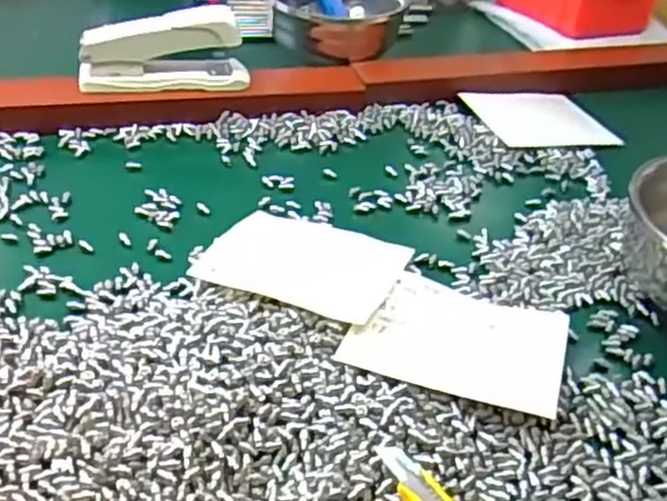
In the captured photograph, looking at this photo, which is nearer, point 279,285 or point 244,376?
point 244,376

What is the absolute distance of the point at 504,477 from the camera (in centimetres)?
33.4

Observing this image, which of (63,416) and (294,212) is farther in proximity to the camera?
(294,212)

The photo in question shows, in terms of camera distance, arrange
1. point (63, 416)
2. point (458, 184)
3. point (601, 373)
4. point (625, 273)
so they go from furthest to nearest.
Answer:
point (458, 184) > point (625, 273) > point (601, 373) > point (63, 416)

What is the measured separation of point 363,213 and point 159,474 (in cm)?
24.5

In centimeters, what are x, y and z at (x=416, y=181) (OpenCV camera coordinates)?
(5.9, -4.9, 52.7)

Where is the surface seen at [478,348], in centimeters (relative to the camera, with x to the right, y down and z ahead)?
(7.7, 5.2, 38.7)

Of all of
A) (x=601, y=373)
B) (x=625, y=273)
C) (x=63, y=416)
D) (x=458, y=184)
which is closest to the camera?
(x=63, y=416)

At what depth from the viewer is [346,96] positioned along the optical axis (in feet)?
1.951

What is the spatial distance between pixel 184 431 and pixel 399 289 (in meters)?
0.160

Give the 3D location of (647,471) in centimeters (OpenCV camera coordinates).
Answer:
(14.8, 10.4, 34.6)

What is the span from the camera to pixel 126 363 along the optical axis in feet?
1.152

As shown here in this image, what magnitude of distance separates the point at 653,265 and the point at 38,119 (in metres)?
0.432

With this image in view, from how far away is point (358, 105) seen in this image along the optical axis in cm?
59.9

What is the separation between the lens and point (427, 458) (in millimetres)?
333

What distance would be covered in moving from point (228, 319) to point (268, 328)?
0.91 inches

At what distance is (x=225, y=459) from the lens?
1.035 feet

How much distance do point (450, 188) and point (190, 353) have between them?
24.4cm

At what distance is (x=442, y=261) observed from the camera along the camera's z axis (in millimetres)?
458

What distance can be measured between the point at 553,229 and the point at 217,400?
0.270m

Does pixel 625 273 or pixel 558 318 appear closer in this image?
pixel 558 318

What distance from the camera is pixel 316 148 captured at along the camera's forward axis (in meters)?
0.556

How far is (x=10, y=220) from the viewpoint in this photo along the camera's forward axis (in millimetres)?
450
